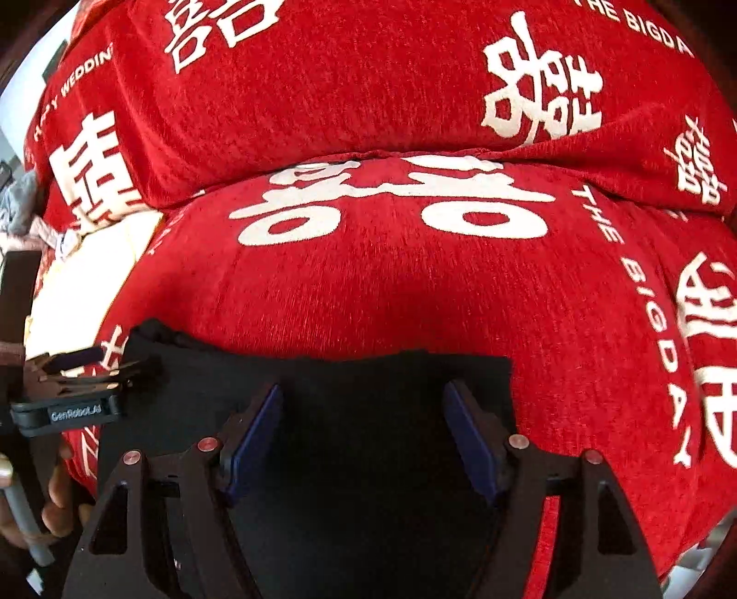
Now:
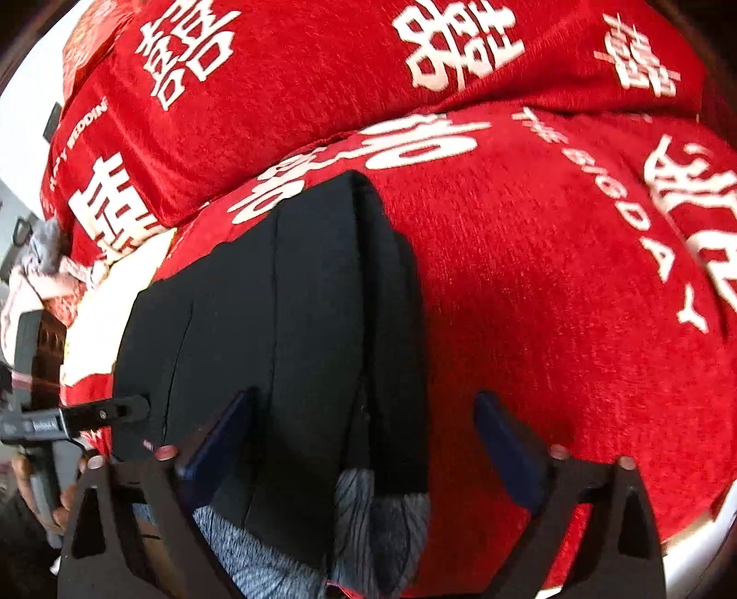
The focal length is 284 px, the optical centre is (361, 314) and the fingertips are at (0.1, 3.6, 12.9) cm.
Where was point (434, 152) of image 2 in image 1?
[504, 226]
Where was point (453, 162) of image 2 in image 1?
[526, 249]
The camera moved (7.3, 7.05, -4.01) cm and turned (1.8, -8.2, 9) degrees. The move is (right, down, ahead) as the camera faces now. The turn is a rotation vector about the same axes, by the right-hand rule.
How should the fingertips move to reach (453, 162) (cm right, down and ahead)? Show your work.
Same point in image 1: (526, 249)
Lens distortion: too large to triangulate
Depth by eye ~ 22.7 cm
Right of the camera ~ 8.5 cm
Down from the camera ~ -14.1 cm
From the fingertips = (right, down, depth) - fingertips = (8.5, -14.1, 22.7) - (0.1, 3.6, 12.9) = (8.4, -17.7, 9.8) cm
Between the fingers? no
